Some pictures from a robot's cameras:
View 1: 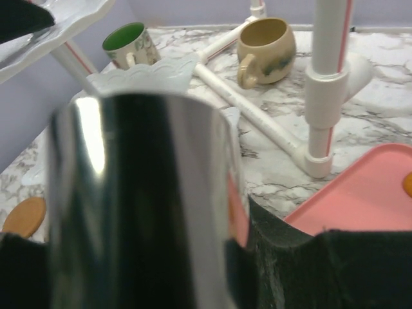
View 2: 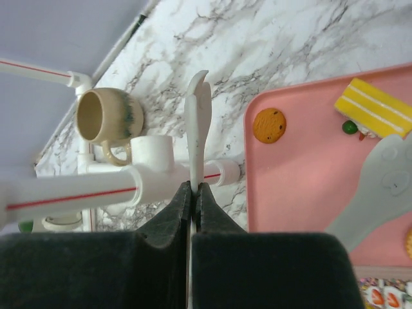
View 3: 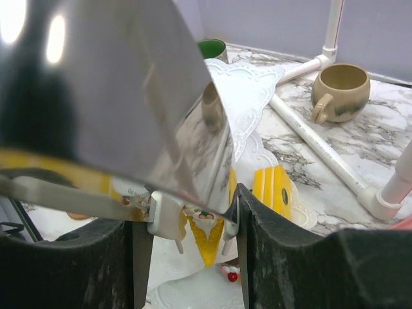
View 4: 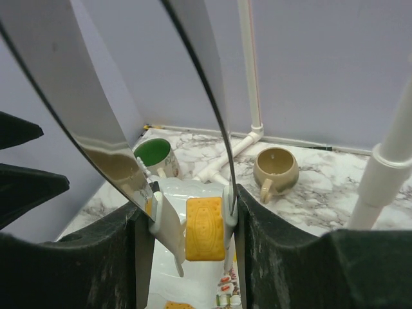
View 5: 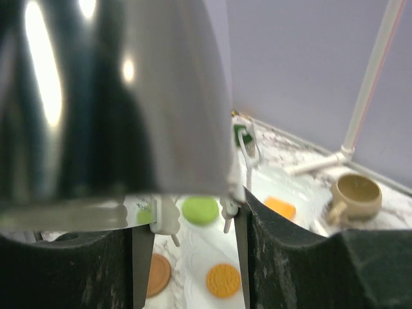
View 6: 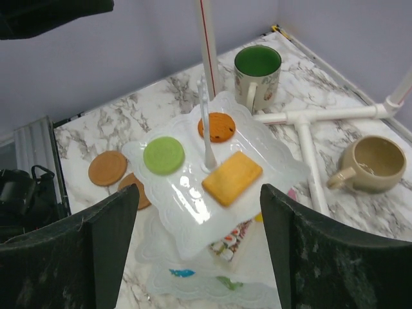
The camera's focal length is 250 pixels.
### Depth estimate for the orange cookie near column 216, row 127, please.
29.0 cm

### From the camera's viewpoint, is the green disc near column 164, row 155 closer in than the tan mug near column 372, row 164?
Yes

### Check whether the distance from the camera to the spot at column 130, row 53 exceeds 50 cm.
Yes

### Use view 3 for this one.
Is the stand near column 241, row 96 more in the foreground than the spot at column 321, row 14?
Yes

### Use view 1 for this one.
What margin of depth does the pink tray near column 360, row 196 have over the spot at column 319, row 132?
4.8 cm

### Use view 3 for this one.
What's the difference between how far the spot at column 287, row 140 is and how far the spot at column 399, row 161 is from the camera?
21.6 cm

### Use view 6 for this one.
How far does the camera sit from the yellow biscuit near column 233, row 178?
25.1 cm

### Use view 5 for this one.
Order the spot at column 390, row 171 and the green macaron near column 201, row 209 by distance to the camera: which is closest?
The green macaron near column 201, row 209

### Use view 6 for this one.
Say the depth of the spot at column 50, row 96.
64.8 cm

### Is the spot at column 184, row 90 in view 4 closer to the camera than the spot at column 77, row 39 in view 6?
No

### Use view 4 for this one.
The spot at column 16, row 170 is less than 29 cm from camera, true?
Yes

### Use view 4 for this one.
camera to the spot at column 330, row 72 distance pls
54.4 cm

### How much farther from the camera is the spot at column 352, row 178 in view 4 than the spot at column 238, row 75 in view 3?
35.5 cm

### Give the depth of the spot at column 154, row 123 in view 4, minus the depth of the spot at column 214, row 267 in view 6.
62.4 cm

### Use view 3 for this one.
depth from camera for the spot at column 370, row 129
48.2 cm

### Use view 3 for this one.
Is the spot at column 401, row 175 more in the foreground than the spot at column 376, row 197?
Yes

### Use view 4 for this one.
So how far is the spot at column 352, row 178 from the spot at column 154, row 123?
66.4 cm

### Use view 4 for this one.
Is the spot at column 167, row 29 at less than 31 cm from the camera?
No

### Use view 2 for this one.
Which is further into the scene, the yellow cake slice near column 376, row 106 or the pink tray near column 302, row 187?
The pink tray

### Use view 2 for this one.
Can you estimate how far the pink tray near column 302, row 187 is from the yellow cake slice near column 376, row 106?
11.2 cm

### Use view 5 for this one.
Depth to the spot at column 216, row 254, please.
38.5 cm

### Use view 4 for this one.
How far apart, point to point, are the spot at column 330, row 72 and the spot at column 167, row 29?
40.5 cm

